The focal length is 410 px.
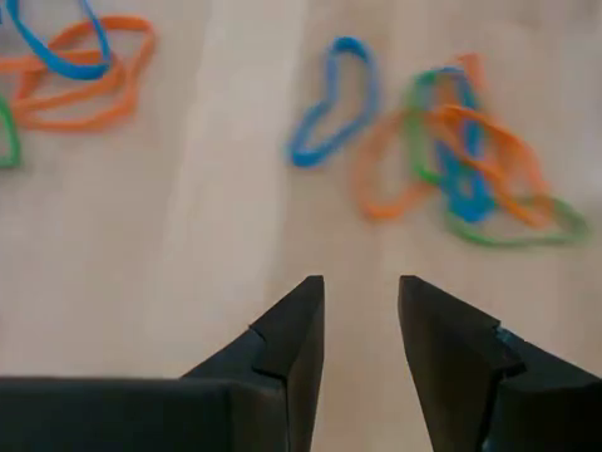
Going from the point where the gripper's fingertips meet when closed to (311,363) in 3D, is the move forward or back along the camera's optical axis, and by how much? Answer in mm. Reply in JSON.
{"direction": "back", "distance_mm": 29}

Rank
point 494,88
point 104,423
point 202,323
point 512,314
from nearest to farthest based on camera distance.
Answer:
1. point 104,423
2. point 202,323
3. point 512,314
4. point 494,88

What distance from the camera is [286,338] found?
71mm

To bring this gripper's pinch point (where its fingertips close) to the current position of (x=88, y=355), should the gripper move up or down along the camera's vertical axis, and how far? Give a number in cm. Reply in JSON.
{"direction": "down", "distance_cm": 2.8}

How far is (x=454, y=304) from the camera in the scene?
8.5cm

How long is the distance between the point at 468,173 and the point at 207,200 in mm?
126

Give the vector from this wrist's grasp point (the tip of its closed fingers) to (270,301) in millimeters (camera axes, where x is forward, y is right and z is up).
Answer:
(62, -30, -11)

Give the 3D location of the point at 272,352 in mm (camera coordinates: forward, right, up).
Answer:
(66, -4, -20)

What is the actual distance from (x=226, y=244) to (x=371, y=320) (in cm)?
7.1

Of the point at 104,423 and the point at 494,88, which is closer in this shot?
the point at 104,423

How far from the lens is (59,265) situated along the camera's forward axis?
0.163 m

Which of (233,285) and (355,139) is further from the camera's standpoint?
(355,139)

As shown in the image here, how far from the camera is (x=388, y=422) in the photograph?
16.4 cm

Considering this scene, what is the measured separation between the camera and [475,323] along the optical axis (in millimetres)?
75

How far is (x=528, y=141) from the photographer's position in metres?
0.214

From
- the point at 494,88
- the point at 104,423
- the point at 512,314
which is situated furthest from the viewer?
the point at 494,88

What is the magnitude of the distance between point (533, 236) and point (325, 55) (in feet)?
0.461

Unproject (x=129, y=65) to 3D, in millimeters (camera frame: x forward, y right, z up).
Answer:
(191, -78, 73)

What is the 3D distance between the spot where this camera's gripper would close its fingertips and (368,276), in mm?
73

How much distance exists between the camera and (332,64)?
0.207 meters

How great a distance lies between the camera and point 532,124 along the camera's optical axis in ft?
0.713

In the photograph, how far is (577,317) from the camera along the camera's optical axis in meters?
0.190

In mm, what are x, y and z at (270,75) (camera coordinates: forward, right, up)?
(201, -15, 73)

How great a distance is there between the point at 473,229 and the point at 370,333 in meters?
0.073

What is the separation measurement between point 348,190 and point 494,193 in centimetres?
7.7

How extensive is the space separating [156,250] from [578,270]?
0.202 m

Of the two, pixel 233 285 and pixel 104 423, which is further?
pixel 233 285
